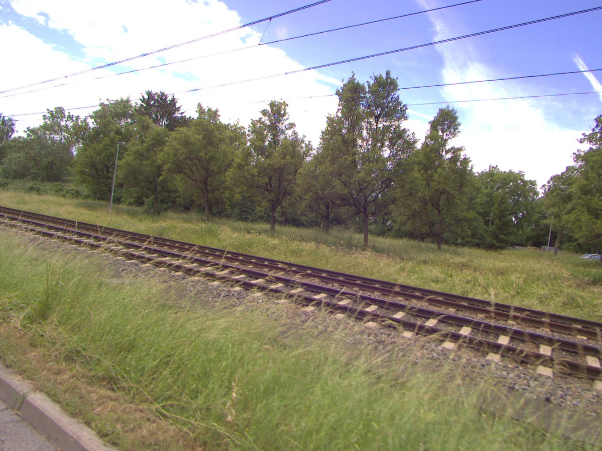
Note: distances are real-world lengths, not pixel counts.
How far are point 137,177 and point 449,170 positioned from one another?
27.1 metres

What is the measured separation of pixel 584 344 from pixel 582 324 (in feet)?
8.48

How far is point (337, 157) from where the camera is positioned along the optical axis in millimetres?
22166

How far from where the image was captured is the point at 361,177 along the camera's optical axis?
64.3ft

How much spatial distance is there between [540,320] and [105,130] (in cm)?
4197

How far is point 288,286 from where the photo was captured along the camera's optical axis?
9517 millimetres

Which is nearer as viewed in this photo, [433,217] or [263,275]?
[263,275]

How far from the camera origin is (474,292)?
12186 millimetres

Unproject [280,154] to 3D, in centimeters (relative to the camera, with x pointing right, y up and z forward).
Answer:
(-136, 454, 2501)

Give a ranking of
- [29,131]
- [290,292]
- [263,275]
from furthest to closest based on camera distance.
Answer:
1. [29,131]
2. [263,275]
3. [290,292]

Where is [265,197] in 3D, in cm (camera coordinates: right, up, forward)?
(-243, 187, 2590)

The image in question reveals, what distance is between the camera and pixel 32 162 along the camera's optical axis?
6304 cm

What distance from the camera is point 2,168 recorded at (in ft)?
203

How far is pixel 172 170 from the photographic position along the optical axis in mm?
31483

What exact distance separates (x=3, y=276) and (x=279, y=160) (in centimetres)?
1977

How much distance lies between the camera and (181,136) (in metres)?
28.5

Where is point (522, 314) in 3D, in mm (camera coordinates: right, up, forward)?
(5687, -2204, 9106)

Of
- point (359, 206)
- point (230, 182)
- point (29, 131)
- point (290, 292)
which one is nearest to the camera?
point (290, 292)

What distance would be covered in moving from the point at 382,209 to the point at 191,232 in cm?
1158

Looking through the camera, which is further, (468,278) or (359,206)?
(359,206)

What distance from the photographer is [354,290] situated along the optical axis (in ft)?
31.0

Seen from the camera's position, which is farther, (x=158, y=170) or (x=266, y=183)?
(x=158, y=170)

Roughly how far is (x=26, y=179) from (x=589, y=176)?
247 ft
